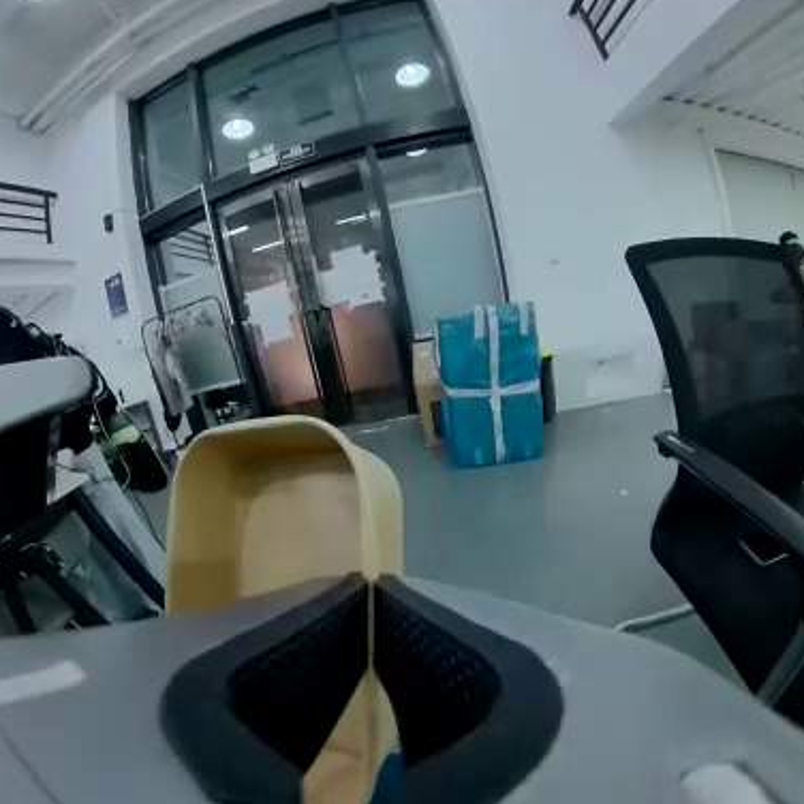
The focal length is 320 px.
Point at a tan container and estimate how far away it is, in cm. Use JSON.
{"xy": [279, 503], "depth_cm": 14.9}
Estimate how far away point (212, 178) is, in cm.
252.9
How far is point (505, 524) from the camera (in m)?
1.26
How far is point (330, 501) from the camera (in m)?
0.15
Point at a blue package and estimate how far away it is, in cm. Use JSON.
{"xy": [484, 347], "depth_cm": 155.2}
